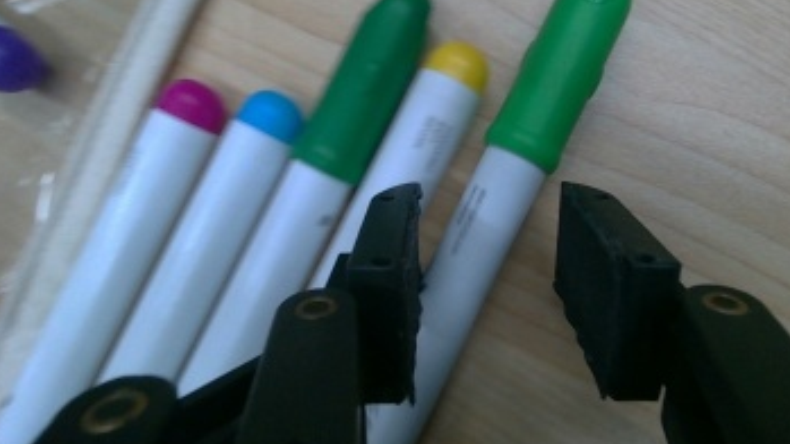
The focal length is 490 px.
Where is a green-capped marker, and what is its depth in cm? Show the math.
Pixel: (562, 41)
Opposite edges: (530, 45), (599, 79)
Apparent size = √((599 − 530)² + (79 − 45)²) = 77 px
Real size ≈ 1.7 cm
Distance = focal length × real size / apparent size = 490 × 1.7 / 77 = 10.8 cm
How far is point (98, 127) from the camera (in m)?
0.119
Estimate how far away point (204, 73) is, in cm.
12.4
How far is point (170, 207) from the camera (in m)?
0.111
